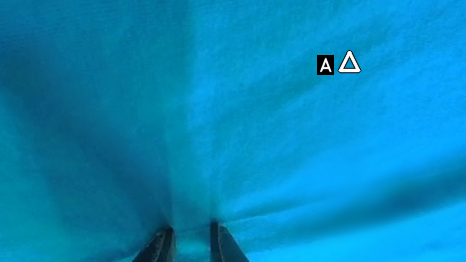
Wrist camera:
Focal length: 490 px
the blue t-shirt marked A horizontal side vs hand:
right
